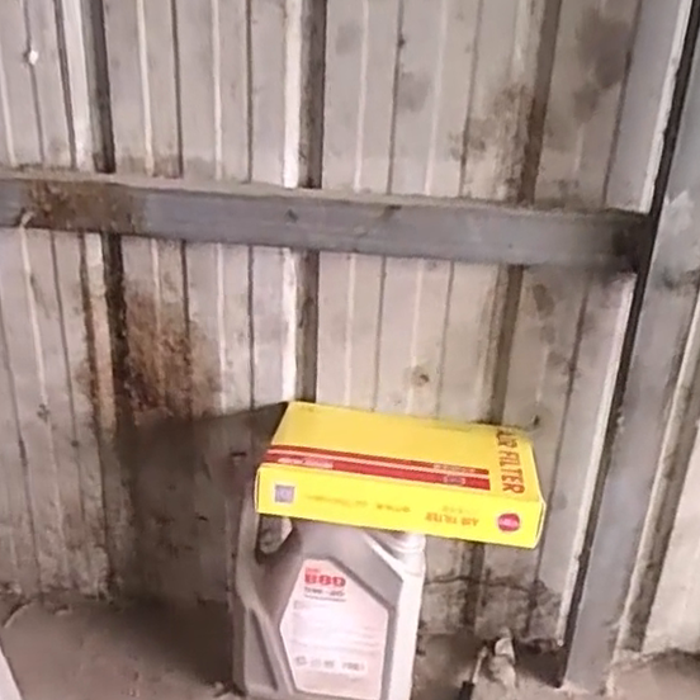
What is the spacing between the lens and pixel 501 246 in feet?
2.768

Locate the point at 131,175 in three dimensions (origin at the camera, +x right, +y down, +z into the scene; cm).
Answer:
(-22.9, -18.2, 87.7)

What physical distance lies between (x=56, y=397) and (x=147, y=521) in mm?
199

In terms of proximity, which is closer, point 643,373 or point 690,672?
point 643,373

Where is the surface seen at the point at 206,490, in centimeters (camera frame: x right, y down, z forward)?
(-18.3, 17.9, 104.1)

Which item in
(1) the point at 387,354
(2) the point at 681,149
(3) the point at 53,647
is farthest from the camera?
(3) the point at 53,647

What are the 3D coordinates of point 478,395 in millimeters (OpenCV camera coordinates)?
(149, 52, 946)

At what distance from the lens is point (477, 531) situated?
818 millimetres

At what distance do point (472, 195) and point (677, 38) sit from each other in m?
0.233

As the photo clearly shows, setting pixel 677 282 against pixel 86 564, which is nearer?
pixel 677 282

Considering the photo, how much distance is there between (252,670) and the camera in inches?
38.37

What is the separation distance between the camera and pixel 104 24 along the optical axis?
0.866m

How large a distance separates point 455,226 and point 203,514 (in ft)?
1.630

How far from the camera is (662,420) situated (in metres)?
0.853

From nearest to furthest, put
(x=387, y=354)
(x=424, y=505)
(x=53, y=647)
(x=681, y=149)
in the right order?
(x=681, y=149), (x=424, y=505), (x=387, y=354), (x=53, y=647)

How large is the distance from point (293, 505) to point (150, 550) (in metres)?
0.349

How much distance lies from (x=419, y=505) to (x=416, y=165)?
0.343 meters

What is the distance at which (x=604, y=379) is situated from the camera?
936mm

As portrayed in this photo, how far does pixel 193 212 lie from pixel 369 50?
0.778 ft

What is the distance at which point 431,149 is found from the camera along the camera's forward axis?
840mm

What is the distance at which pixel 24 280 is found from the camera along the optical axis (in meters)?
0.947

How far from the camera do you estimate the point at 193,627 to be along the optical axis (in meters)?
1.138

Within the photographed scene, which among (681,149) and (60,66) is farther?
(60,66)
